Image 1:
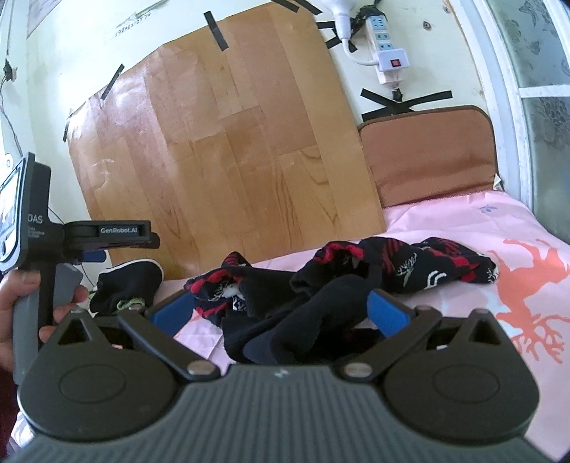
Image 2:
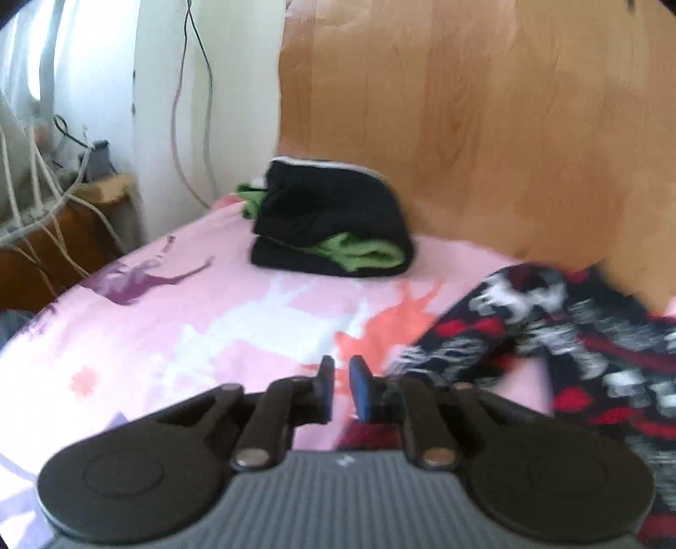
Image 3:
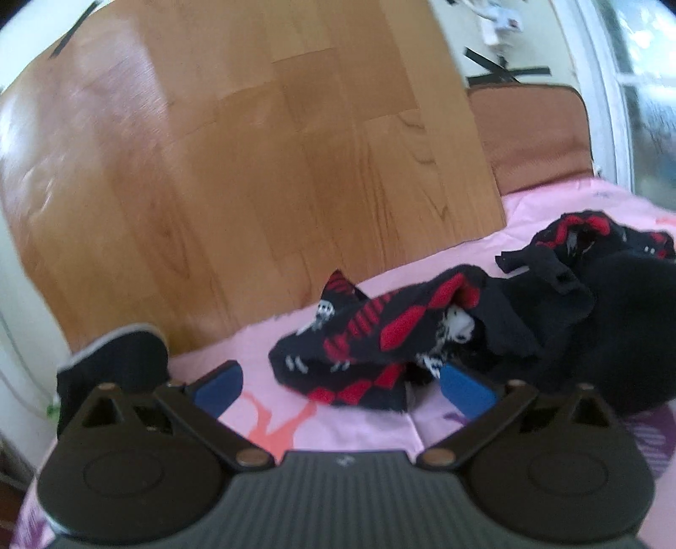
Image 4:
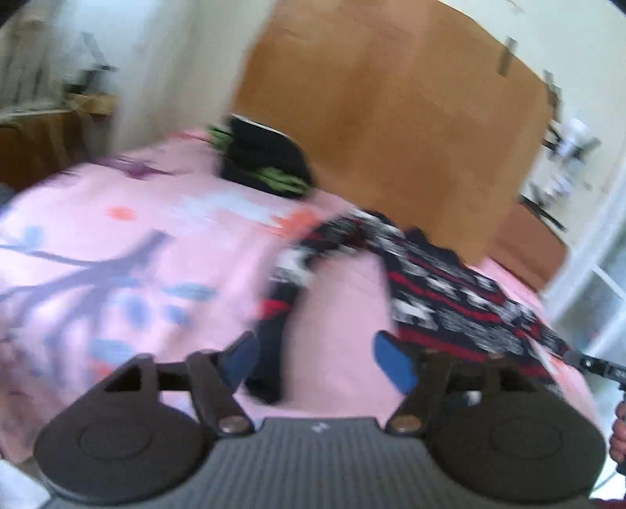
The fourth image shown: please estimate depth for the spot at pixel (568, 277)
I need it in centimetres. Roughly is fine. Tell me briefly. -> Roughly 74 cm.
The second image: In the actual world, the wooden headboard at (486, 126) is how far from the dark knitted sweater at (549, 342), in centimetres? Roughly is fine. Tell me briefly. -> Roughly 31 cm in a straight line.
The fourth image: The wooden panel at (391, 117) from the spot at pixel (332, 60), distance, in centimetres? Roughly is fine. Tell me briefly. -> Around 19 cm, point to point.
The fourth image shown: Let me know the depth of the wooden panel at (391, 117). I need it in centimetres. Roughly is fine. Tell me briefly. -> I'd estimate 59 cm.
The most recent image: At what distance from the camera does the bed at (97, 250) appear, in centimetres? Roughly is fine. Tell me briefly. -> It's about 21 cm away.
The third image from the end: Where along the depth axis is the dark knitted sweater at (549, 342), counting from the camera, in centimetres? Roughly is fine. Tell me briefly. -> I'd estimate 24 cm.
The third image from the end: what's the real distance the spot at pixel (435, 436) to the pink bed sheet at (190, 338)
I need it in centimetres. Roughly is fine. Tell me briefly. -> approx 24 cm
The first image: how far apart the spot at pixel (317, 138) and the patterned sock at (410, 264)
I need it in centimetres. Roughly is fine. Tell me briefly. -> About 38 cm, straight-line.
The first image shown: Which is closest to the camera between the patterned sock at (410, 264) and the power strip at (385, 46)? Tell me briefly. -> Closer: the patterned sock
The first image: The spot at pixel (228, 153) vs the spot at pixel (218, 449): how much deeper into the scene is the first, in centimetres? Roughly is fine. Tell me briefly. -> The spot at pixel (228, 153) is 58 cm farther back.
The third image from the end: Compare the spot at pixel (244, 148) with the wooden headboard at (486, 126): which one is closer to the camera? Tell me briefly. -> The wooden headboard at (486, 126) is closest.
